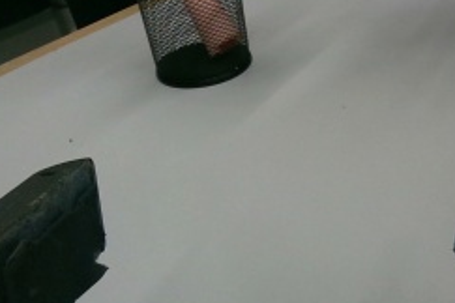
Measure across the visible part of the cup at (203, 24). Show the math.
True size ≈ 7.6 cm
Edge pixels: (147, 32), (243, 19)
Size in the image = √((243 - 147)² + (32 - 19)²) = 97 px
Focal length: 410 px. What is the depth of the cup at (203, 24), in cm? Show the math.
Distance from the camera = focal length · true size / size in the image = 410 · 7.6 / 97 = 32.1 cm
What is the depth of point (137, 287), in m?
0.181
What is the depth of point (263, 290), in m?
0.170
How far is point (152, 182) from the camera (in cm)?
24.0
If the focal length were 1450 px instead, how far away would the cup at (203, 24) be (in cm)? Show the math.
Distance from the camera = focal length · true size / size in the image = 1450 · 7.6 / 97 = 113.6 cm
